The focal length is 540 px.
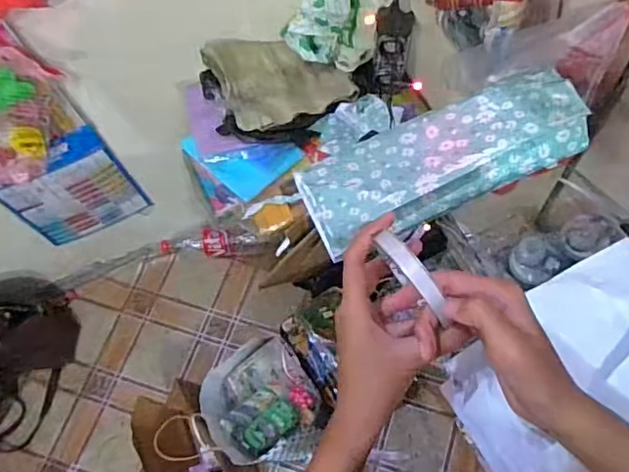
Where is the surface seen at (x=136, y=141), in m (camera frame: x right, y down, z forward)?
(-0.377, -0.200, 1.202)

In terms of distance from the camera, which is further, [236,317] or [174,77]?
[236,317]

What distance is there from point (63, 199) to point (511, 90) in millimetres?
1034

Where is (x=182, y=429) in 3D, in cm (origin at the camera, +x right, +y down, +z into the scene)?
(-26.0, 38.3, 108.4)

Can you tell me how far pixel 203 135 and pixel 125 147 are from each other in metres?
0.234

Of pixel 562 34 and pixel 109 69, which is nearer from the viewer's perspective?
pixel 562 34

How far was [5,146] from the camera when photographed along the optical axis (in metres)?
0.969

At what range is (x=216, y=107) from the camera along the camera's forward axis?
3.525ft

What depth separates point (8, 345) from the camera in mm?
1396

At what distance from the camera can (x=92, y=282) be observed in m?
1.539

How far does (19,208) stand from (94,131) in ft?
0.833

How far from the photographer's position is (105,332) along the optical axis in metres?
1.502

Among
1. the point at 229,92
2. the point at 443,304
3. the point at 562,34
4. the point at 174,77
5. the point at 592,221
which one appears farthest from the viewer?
the point at 174,77

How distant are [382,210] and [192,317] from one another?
1.087 metres

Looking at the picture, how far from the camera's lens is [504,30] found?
61.5 cm

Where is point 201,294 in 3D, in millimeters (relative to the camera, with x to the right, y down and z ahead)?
(-309, 163, 1525)

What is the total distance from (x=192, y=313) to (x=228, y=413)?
37.5 cm

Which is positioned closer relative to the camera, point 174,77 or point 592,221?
point 592,221

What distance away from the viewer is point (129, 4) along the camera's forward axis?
3.091 feet

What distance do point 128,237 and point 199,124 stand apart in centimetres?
54.7

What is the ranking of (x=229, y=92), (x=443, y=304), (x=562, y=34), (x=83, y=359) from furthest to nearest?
(x=83, y=359)
(x=229, y=92)
(x=562, y=34)
(x=443, y=304)

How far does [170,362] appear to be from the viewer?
1.436m

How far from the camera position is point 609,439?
1.102 ft
